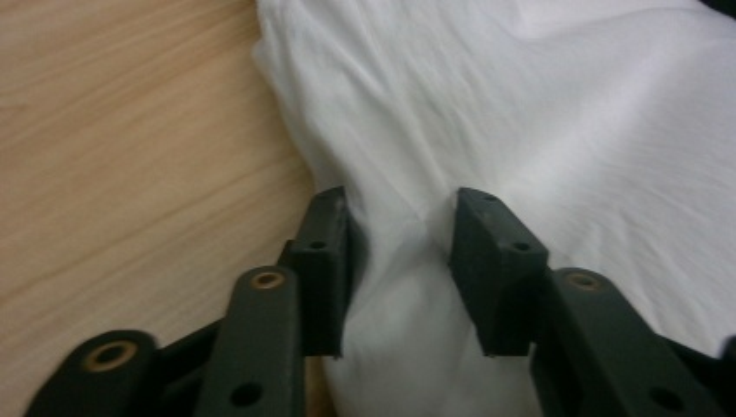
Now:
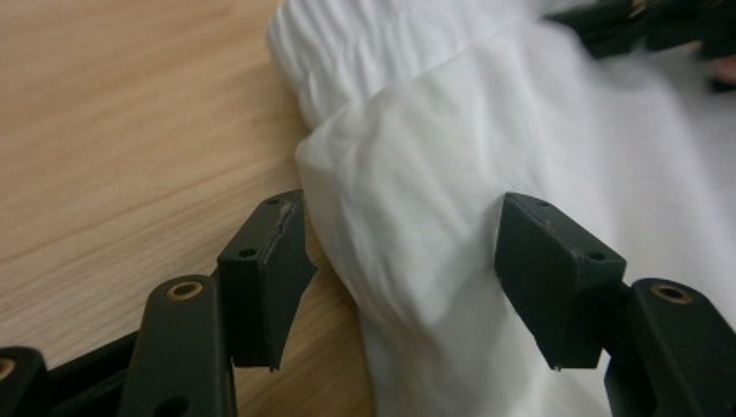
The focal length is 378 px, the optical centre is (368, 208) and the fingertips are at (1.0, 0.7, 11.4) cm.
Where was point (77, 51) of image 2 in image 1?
[110, 59]
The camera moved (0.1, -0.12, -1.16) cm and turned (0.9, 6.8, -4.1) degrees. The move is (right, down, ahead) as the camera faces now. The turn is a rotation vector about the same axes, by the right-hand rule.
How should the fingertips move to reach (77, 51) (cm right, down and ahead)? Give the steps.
Same point in image 1: (110, 59)
Lens distortion: small
Without the rotation = (110, 59) rotated by (-0.9, -6.8, 4.1) degrees = (53, 31)
Disparity in x = 53 - 77 = -24 px
Pixels from centre = 53 - 368 = -315 px
Depth = (focal length · move right - pixels from centre · move ahead) / disparity = (378 · 0.1 - (-315) · (-1.16)) / (-24) = (37.8 - 365.4) / (-24) = -327.6 / (-24) = 13.7 cm
Right of the camera = (x - centre x) · depth / focal length = (77 - 368) · 13.7 / 378 = -10.5 cm
Down from the camera = (y - centre y) · depth / focal length = (51 - 208) · 13.7 / 378 = -5.7 cm
From the fingertips = (right, down, depth) - fingertips = (-10.5, -5.7, 13.7) - (1.0, 0.7, 11.4) = (-11.5, -6.4, 2.3) cm
If I closed now, would that point be between the fingertips? no
